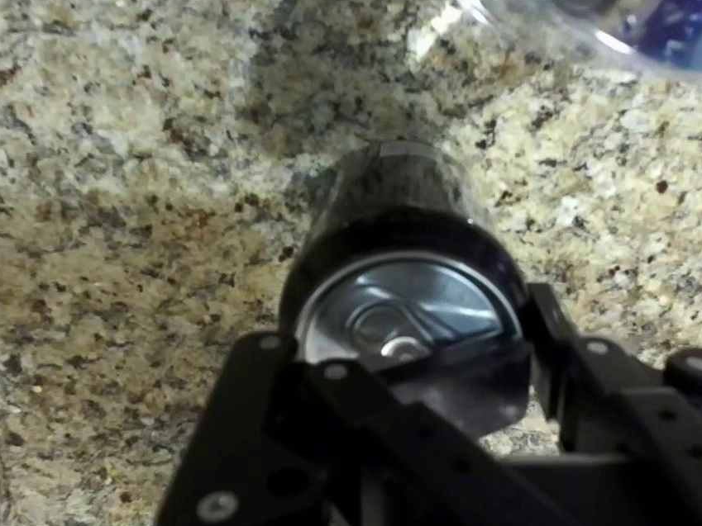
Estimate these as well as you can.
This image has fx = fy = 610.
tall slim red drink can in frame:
No
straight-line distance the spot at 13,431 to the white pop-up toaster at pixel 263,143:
Not found
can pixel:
402,300
